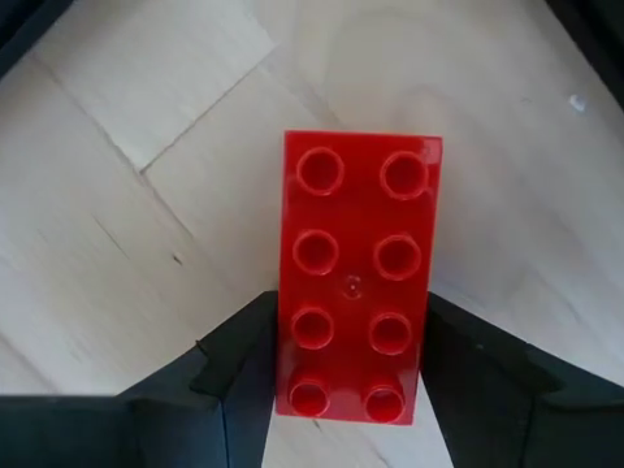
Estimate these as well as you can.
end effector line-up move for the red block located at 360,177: right: 0.0 inches, then up: 1.5 inches
